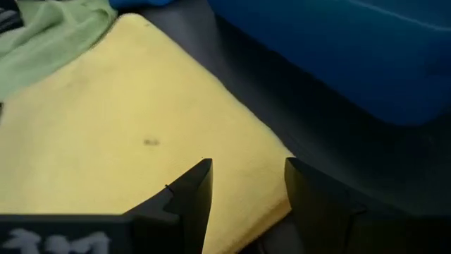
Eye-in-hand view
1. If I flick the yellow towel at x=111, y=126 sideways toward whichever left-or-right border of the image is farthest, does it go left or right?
right
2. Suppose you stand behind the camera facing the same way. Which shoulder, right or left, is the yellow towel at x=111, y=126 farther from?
right
